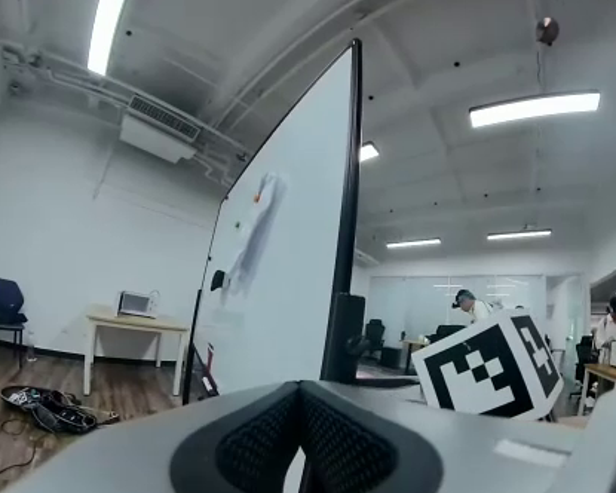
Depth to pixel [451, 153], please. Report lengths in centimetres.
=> around 301.5cm
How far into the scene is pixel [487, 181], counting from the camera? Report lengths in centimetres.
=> around 336.4cm
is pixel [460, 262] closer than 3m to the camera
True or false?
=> false
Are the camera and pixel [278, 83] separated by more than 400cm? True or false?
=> false
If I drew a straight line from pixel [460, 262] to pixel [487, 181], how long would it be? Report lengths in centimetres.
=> around 214.4cm
